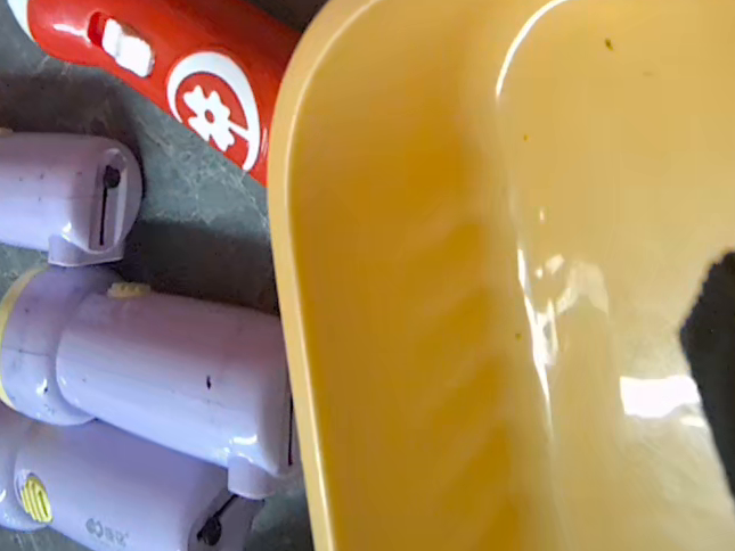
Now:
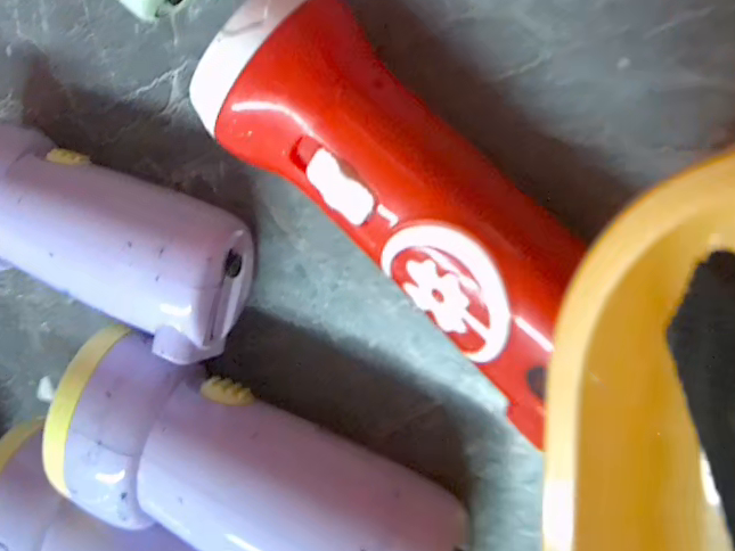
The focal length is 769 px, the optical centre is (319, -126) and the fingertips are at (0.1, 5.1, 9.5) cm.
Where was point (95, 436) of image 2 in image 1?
[18, 346]
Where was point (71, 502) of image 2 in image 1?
[21, 413]
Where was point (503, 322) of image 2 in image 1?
[250, 134]
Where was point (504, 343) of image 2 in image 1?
[258, 142]
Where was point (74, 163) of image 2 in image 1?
out of view
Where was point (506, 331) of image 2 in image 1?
[254, 141]
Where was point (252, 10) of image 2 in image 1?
out of view
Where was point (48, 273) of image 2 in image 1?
out of view
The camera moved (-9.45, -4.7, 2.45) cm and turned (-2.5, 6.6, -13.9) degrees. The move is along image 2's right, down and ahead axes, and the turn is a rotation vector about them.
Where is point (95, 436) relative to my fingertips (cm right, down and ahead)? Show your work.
Match in image 1: (18, 346)
Lens distortion: small
With the camera's turn undone = (18, 346) rotated by (2.5, -6.6, 13.9) degrees = (-187, 229)
Disparity in x = -187 - 95 = -282 px
Pixels from centre = -187 - 319 = -506 px
Depth = (focal length * move right - pixels from centre * move ahead) / disparity = (769 * (-9.45) - (-506) * 2.45) / (-282) = (-7267.05 - (-1239.7)) / (-282) = -6027.35 / (-282) = 21.4 cm
Right of the camera ~ -6.3 cm
Down from the camera ~ 14.7 cm
From the fingertips = (right, down, depth) - fingertips = (-6.3, 14.7, 21.4) - (0.1, 5.1, 9.5) = (-6.4, 9.6, 11.9) cm
Would the fingertips close on that exact spot? no
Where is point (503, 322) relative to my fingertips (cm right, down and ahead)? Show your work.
Match in image 1: (250, 134)
Lens distortion: small
With the camera's turn undone = (250, 134) rotated by (2.5, -6.6, 13.9) degrees = (104, 68)
Disparity in x = 104 - 503 = -399 px
Pixels from centre = 104 - 319 = -215 px
Depth = (focal length * move right - pixels from centre * move ahead) / disparity = (769 * (-9.45) - (-215) * 2.45) / (-399) = (-7267.05 - (-526.75)) / (-399) = -6740.3 / (-399) = 16.9 cm
Right of the camera ~ 4.0 cm
Down from the camera ~ 9.2 cm
From the fingertips = (right, down, depth) - fingertips = (4.0, 9.2, 16.9) - (0.1, 5.1, 9.5) = (3.9, 4.1, 7.4) cm
Would the fingertips close on that exact spot? no
